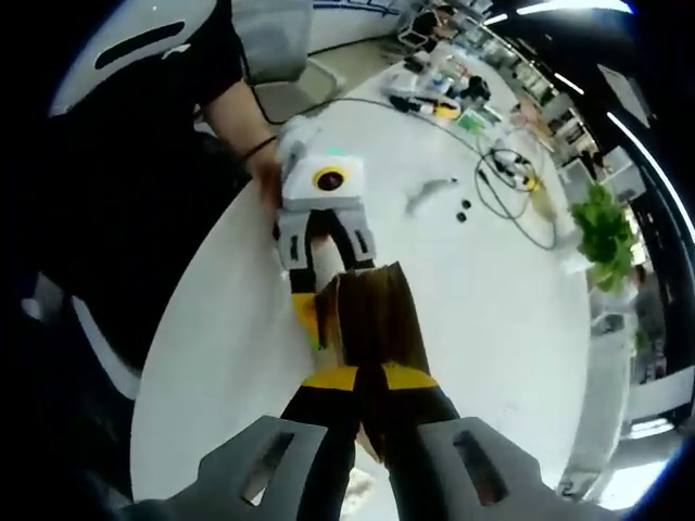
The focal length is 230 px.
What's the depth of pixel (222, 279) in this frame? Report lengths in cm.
24.0
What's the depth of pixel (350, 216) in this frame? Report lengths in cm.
21.3
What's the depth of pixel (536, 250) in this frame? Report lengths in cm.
55.5
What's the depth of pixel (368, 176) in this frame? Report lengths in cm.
38.3
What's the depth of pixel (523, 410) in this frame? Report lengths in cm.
34.2
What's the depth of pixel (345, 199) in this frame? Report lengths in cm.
20.5
